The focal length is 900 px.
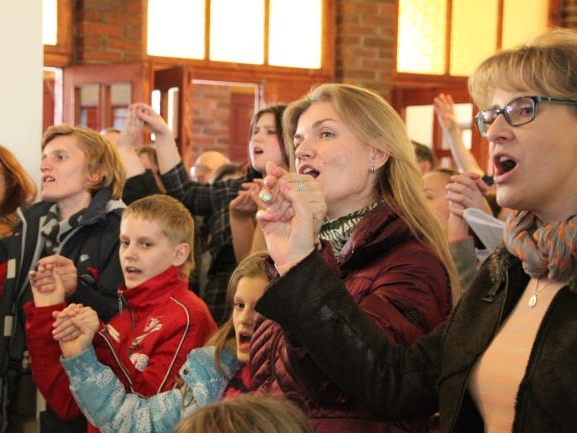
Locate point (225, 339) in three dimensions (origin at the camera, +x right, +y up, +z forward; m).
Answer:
(-0.17, -0.34, 2.46)

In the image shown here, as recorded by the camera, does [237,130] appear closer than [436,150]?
No

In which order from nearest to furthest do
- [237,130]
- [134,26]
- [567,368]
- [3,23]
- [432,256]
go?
[567,368]
[432,256]
[3,23]
[134,26]
[237,130]

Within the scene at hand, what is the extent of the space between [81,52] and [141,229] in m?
4.31

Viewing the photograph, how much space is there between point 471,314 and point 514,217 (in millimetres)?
177

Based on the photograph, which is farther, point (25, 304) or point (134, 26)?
point (134, 26)

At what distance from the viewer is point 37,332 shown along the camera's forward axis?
2.86 metres

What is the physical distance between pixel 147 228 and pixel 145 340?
0.40 m

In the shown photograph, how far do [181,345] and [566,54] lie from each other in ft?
5.17

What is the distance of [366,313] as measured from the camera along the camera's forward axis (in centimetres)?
162

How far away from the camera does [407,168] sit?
204cm

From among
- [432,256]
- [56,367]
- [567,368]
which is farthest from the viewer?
[56,367]

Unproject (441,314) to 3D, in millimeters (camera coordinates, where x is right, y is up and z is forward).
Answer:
(308, -197, 1805)

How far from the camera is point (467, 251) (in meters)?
3.01

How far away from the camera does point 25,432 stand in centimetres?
322

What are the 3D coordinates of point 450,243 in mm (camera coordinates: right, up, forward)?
(539, -90, 2985)

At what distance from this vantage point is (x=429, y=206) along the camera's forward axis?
205cm

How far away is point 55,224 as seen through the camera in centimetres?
320

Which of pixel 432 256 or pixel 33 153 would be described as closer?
pixel 432 256

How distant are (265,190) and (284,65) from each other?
621 cm

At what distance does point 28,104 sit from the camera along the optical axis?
393 centimetres

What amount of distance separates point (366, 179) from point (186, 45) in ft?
18.1

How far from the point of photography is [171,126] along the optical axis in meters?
6.85
